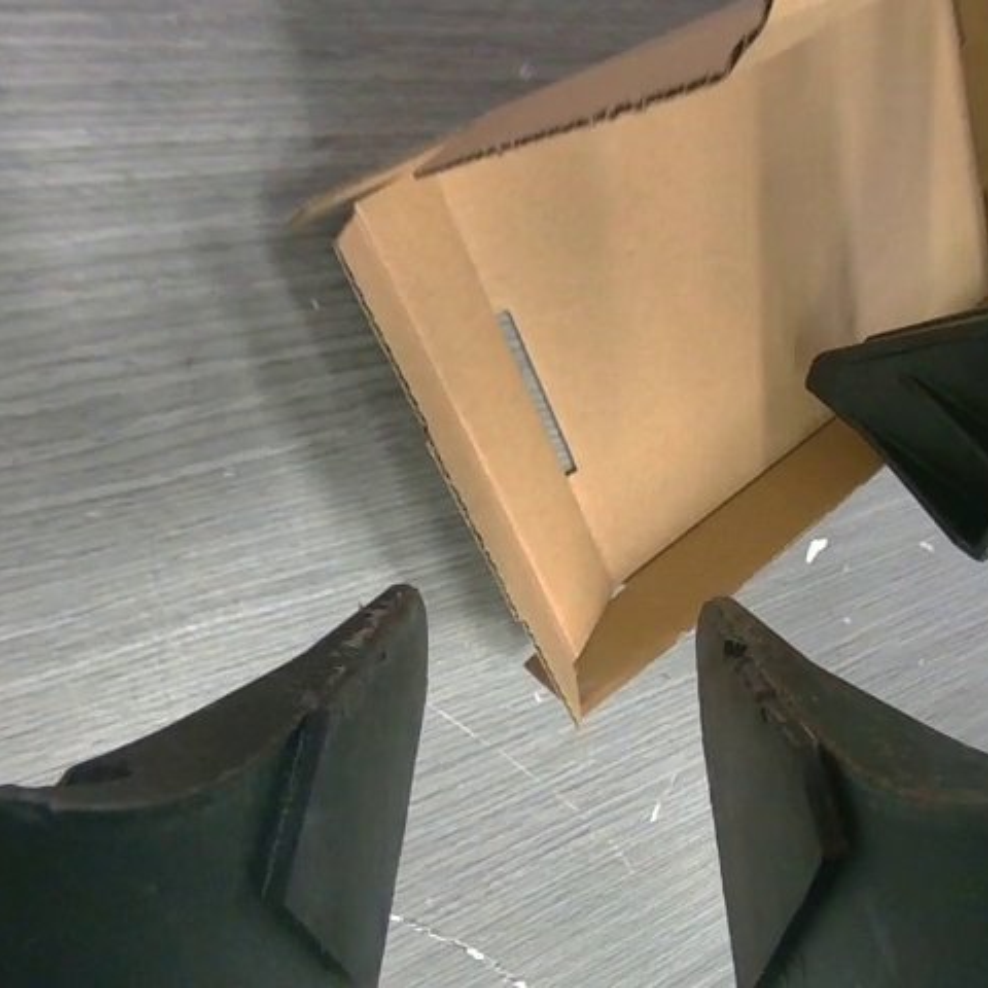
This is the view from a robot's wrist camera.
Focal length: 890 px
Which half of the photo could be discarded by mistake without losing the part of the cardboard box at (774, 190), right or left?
left
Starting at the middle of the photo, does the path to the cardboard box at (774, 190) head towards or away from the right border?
towards
